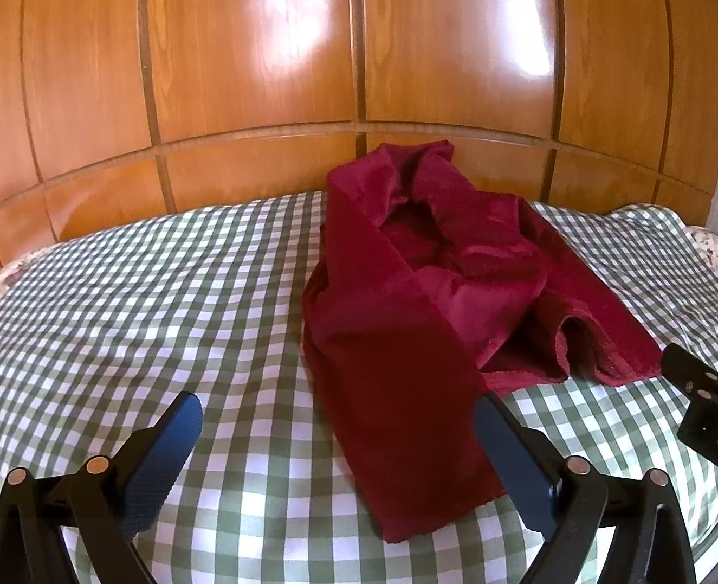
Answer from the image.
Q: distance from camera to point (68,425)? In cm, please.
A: It's about 19.5 cm away.
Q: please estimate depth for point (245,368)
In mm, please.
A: It's roughly 274 mm from the lens.
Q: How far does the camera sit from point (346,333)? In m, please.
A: The camera is 0.266 m from point (346,333).
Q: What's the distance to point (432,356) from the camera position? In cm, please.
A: Depth: 23.0 cm.
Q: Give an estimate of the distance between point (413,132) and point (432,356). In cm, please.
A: About 47.4 cm, straight-line.
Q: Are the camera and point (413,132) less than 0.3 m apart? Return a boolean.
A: False
